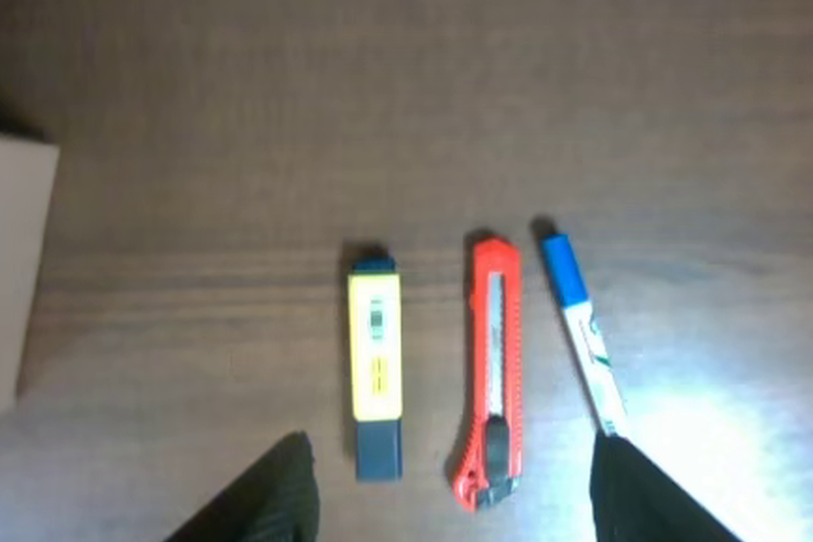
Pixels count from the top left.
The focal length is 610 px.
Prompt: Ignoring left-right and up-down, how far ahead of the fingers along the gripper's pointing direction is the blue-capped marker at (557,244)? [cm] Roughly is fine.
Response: approximately 22 centimeters

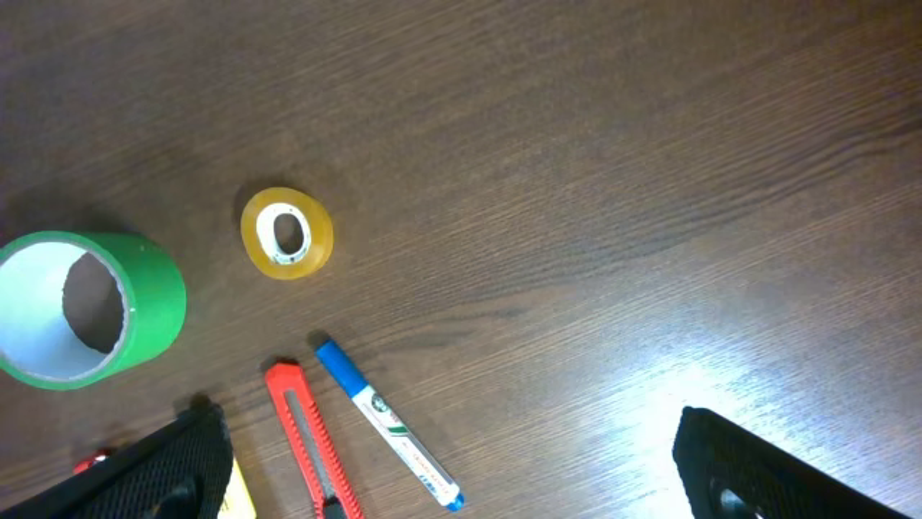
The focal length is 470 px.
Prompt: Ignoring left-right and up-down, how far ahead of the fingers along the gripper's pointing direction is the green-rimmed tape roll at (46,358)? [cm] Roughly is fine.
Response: approximately 15 centimeters

